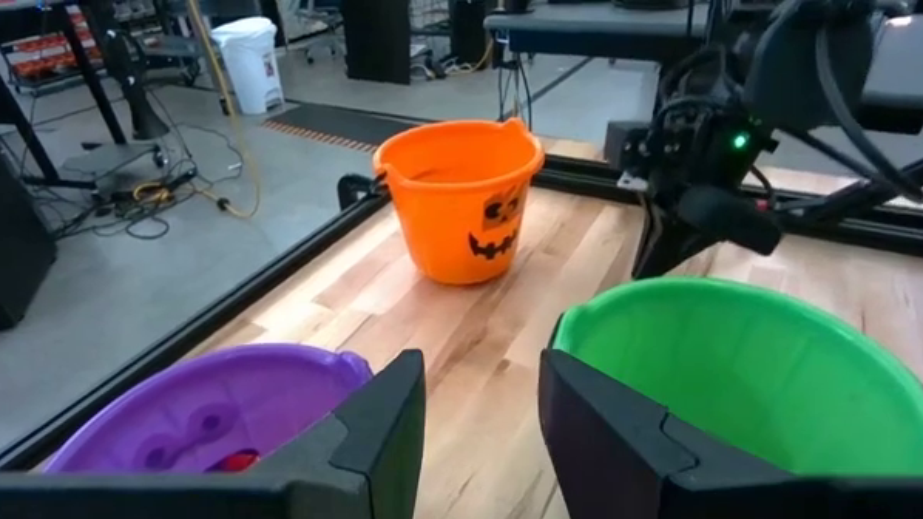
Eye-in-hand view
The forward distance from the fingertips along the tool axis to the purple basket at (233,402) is 154 millimetres.
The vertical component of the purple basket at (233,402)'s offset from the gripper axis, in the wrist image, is 110 millimetres down.
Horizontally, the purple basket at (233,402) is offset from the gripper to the left.
